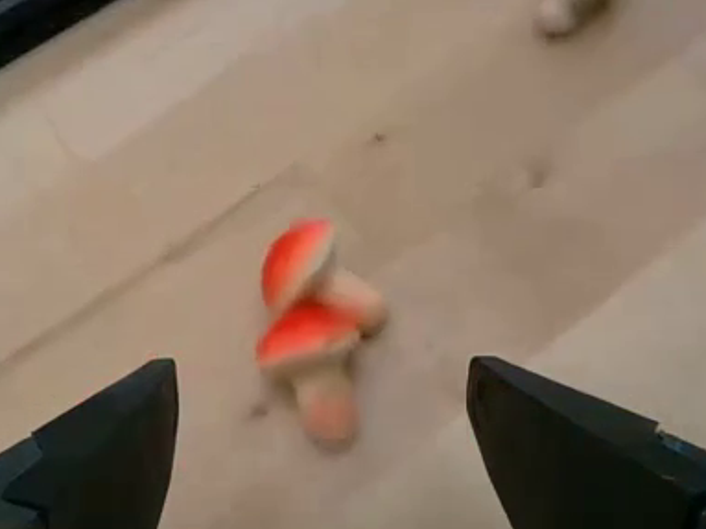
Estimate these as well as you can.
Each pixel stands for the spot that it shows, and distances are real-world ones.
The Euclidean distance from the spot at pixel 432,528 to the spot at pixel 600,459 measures 8.8 cm.
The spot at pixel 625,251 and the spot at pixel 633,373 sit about 3.7 cm from each other.
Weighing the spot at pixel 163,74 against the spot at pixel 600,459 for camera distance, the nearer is the spot at pixel 600,459.
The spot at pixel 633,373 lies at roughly 16.9 cm from the camera.
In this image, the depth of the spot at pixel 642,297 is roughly 17.9 cm.
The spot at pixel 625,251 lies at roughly 18.5 cm from the camera.
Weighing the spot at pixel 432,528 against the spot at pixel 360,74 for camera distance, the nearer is the spot at pixel 432,528.
